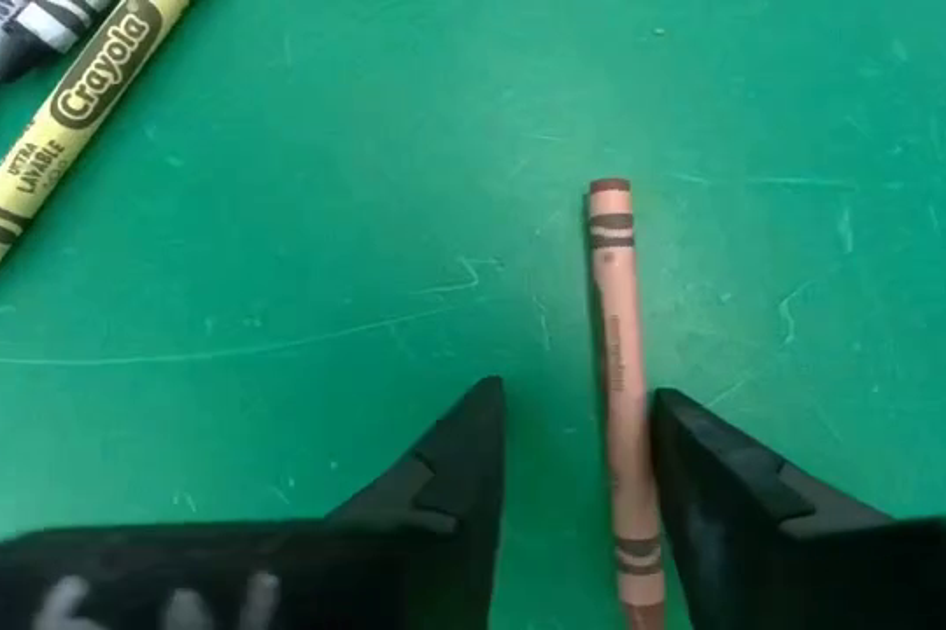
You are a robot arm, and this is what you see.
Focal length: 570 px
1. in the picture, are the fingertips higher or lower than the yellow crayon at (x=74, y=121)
Lower.
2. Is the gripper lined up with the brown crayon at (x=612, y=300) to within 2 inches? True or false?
True.
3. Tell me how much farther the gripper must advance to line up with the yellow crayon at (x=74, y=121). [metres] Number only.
0.011
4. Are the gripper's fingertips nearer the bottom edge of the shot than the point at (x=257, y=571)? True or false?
False.
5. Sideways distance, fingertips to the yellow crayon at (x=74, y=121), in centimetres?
9.2 to the left
